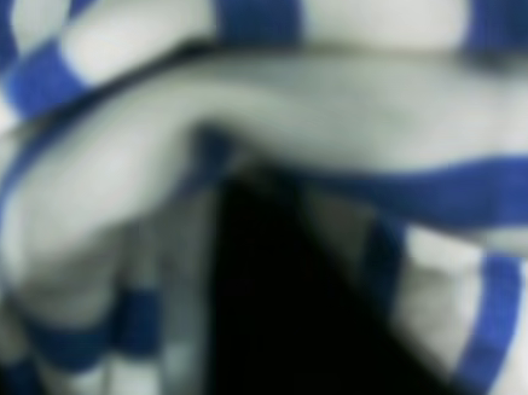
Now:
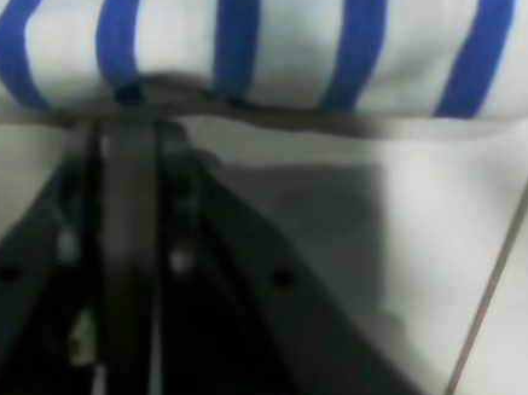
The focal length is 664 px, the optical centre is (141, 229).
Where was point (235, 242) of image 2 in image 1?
on the gripper
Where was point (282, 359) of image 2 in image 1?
on the gripper
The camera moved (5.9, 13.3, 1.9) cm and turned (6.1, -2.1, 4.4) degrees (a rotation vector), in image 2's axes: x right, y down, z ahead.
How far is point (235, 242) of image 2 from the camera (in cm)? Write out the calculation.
In image 1: it moves with the camera, so can't triangulate
Estimated depth ~ 8.9 cm
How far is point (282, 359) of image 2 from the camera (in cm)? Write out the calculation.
In image 1: it moves with the camera, so can't triangulate
Estimated depth ~ 7.0 cm
